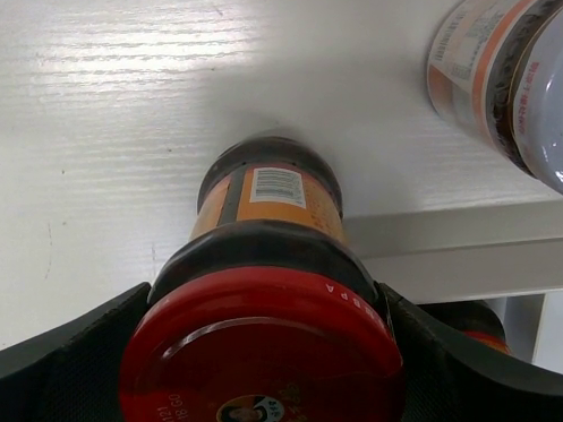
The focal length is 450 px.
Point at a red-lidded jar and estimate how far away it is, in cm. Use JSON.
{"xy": [262, 380], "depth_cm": 9.5}
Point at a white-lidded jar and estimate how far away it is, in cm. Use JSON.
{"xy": [534, 66], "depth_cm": 11.1}
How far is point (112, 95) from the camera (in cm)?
19.9
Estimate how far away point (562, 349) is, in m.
0.256
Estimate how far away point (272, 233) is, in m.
0.110
